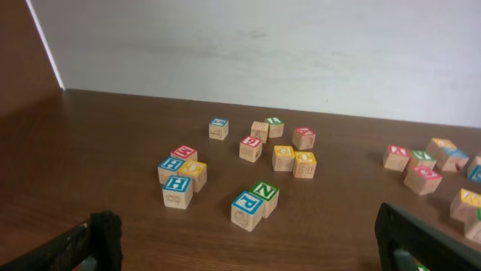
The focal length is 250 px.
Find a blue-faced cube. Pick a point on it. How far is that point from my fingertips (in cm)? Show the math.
Where the fingertips would meet: at (238, 222), depth ≈ 9.5 cm
Blue-faced cube: at (248, 204), depth ≈ 29.2 cm
Ahead = object depth - fingertip depth = 29.2 - 9.5 = 19.7 cm
Right of the fingertips ≈ 1.0 cm
Down from the fingertips ≈ 4.8 cm
Total distance = √(ahead² + right² + down²) = √(19.7² + 1.0² + 4.8²) = 20.3 cm
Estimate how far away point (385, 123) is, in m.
0.580
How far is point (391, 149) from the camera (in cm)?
41.9
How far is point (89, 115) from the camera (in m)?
0.534
